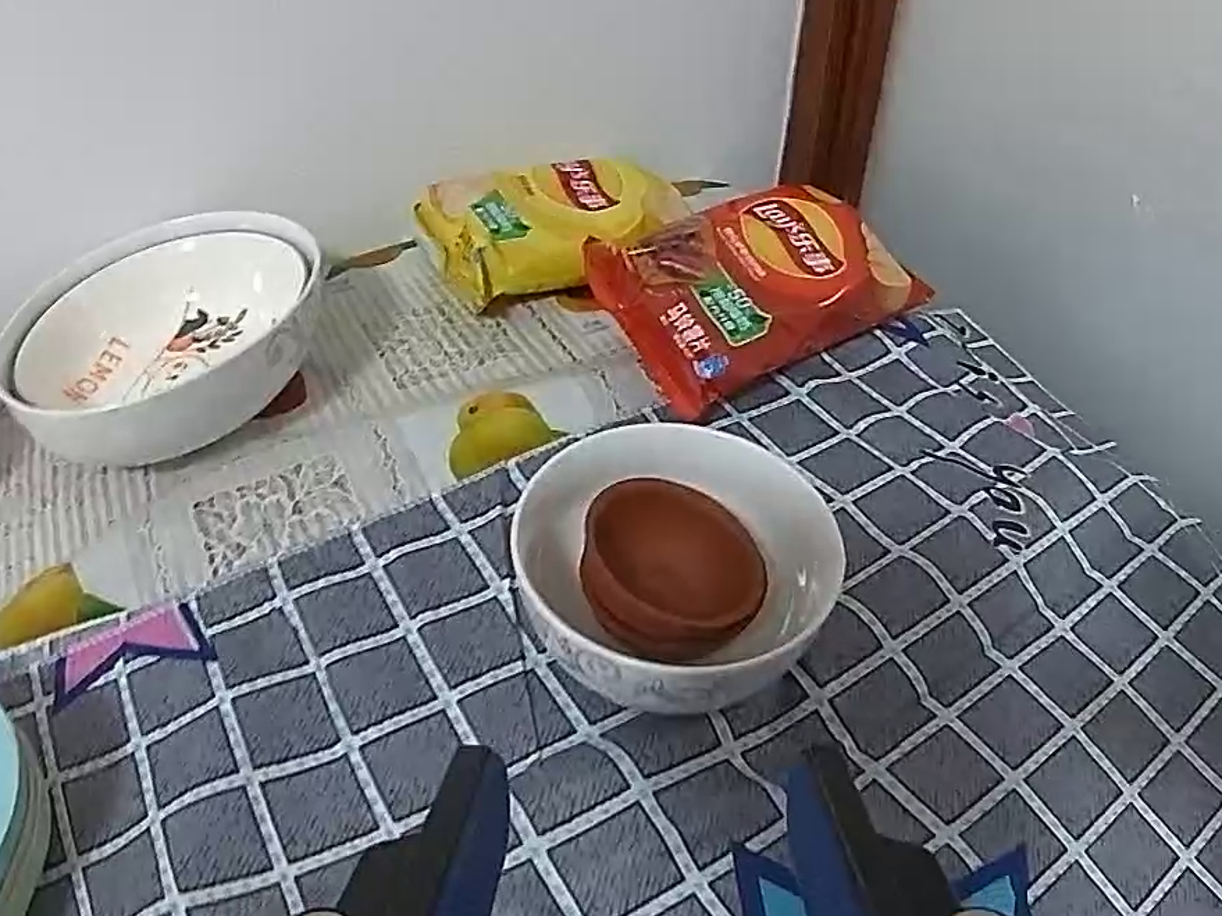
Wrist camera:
In the camera's frame, what displacement brings the red crisp bag at x=765, y=281 to where the grey checked cloth at x=1043, y=665 is? Give left/right, up/down and forward/back. (Unit: centimeters) -> right 11.2, then down 20.0, then back 9.8
Which way across the photo must the white bowl at x=795, y=526 be dragged so that it reaches the grey checked cloth at x=1043, y=665? Answer right or left. -> right
Does the white bowl at x=795, y=526 measure under 30 centimeters across? -> Yes
Up or down in the image: which way must the grey checked cloth at x=1043, y=665 move to reach the white bowl at x=795, y=526? -> up
